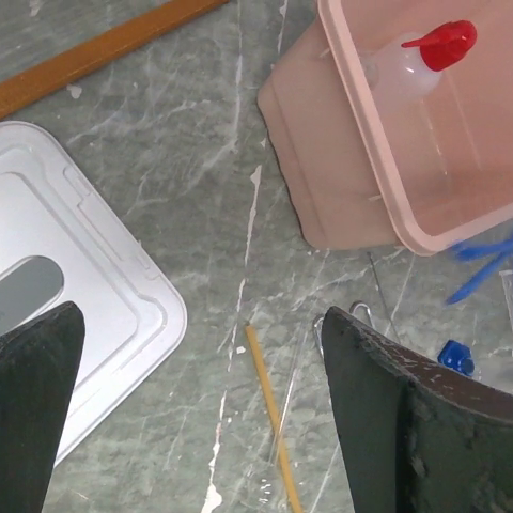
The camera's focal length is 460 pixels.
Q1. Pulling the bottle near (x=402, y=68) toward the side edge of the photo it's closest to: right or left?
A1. right

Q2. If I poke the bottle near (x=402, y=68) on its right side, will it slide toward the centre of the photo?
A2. yes

